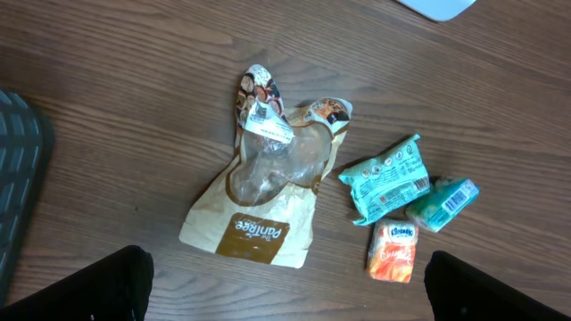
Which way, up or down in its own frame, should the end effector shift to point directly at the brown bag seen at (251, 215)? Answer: down
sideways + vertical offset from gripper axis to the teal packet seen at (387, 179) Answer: right by 12 centimetres and down by 10 centimetres
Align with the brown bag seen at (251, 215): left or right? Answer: left
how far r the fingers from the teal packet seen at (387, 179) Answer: ~28 centimetres
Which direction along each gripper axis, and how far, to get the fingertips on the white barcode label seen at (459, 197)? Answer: right by 20 centimetres, down by 12 centimetres and forward by 22 centimetres
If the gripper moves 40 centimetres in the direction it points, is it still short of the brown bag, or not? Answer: no
